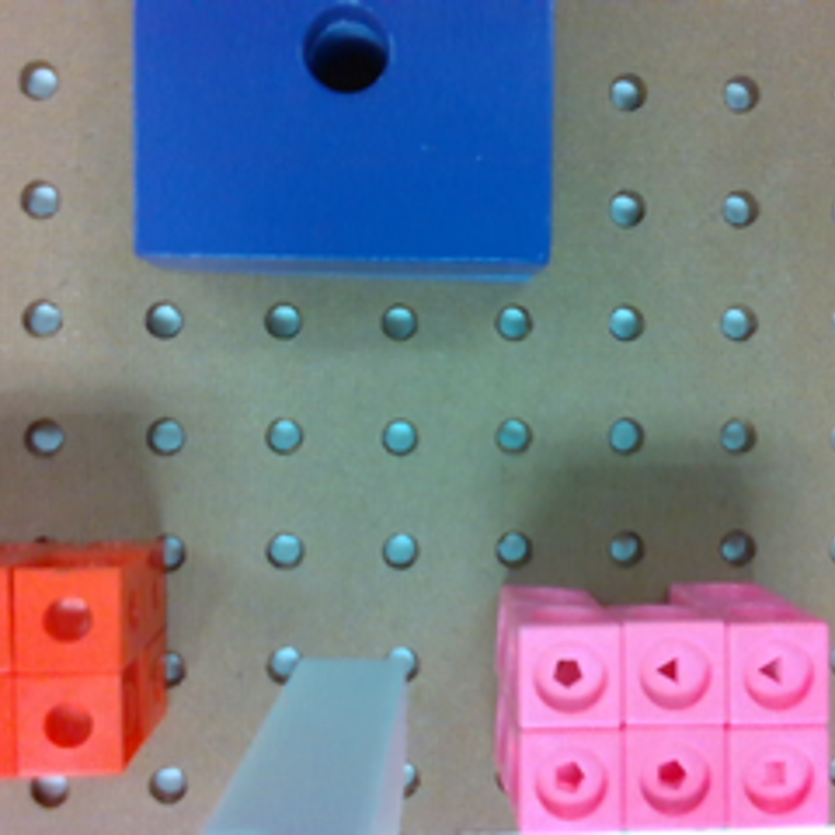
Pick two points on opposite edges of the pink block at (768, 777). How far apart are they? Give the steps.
True span ~ 1.8 cm
Edges: (732, 777), (826, 777)
Span in the image = 826 - 732 = 94 px
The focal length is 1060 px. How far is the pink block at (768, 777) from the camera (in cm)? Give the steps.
Distance = focal length * true span / span in the image = 1060 * 1.8 / 94 = 20.3 cm
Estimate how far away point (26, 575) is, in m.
0.194
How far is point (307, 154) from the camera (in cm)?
20.4
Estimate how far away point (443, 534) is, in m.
0.237
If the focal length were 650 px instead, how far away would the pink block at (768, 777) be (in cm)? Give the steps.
Distance = focal length * true span / span in the image = 650 * 1.8 / 94 = 12.4 cm
